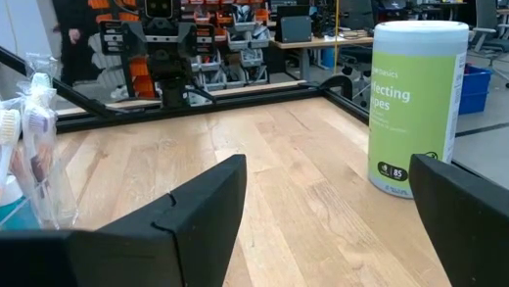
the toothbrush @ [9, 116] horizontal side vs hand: left
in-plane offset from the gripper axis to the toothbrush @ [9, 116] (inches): 9.7 left and 1.5 down
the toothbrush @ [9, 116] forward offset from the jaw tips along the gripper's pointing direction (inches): 5.7
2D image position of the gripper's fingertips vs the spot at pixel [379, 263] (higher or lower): higher
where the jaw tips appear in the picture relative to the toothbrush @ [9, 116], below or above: below
